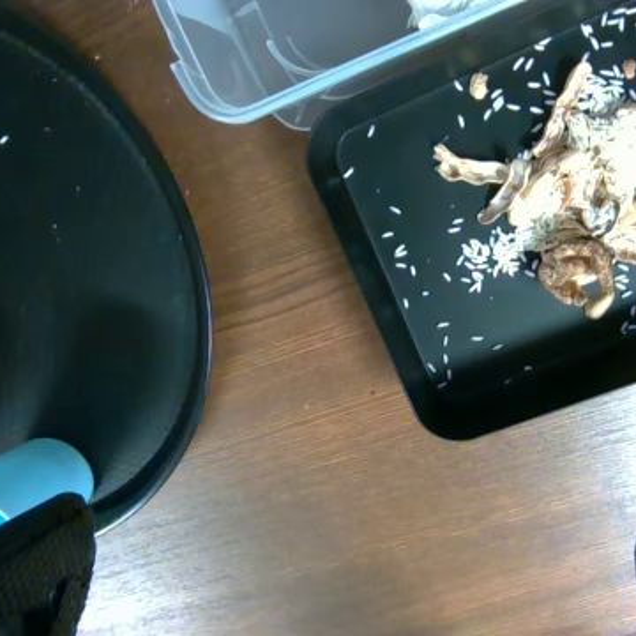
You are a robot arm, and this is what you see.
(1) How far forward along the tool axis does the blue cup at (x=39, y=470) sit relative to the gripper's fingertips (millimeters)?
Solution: 199 mm
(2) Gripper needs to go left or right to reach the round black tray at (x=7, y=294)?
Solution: left
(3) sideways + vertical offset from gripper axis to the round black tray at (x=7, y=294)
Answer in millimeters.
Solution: left 222 mm; down 62 mm
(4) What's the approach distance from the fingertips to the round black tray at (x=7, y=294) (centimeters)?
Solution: 25.5 cm
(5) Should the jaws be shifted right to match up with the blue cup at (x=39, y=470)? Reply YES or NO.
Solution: NO
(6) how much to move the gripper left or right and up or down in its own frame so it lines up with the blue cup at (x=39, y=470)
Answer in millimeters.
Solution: left 194 mm; down 153 mm
